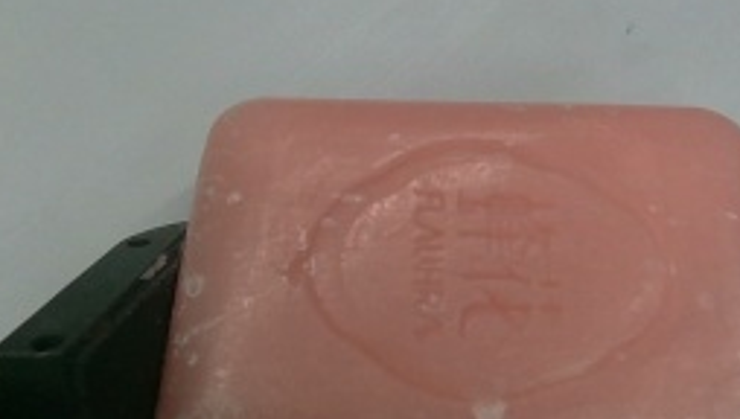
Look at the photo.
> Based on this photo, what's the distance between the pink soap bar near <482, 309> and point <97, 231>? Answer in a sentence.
Measured in 3D, the distance from the pink soap bar near <482, 309> to point <97, 231> is 0.074 m.
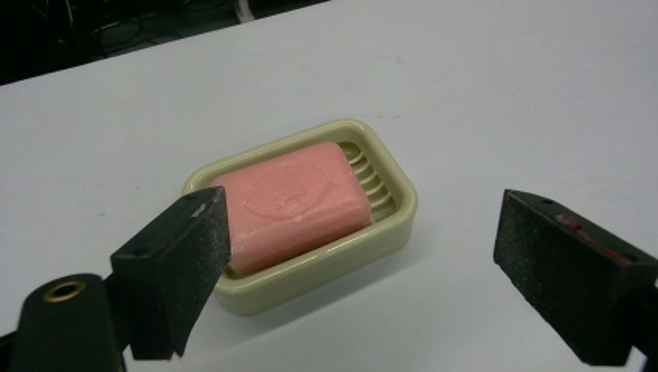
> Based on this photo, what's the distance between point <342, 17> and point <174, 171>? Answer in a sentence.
Measured in 3D, the distance from point <342, 17> to point <174, 171> is 0.226 m.
